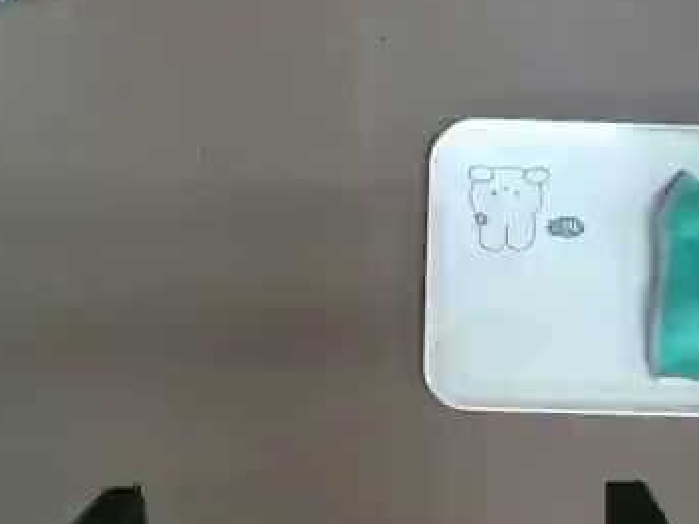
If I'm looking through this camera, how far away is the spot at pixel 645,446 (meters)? ~0.591 metres
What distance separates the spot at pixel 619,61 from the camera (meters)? ~0.543 metres
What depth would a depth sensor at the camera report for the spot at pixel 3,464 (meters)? ~0.646 metres
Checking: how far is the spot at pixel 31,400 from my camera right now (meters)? ~0.634 metres
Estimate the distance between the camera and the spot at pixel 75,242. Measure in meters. ~0.609 metres
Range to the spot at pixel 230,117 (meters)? ~0.580 metres
